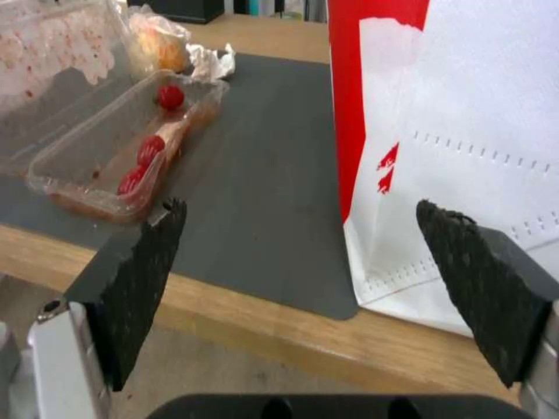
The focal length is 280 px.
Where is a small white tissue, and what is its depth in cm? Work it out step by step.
Position in the image: (210, 67)
Opposite edges: (190, 62), (235, 61)
Apparent size = √((235 − 190)² + (62 − 61)²) = 45 px
Actual size ≈ 7.0 cm
Depth = focal length × actual size ÷ apparent size = 280 × 7.0 ÷ 45 = 43.6 cm
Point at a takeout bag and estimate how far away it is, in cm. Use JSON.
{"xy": [445, 86], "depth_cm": 13.2}
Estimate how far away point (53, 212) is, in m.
0.247
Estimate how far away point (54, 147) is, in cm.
24.3
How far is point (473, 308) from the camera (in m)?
0.093
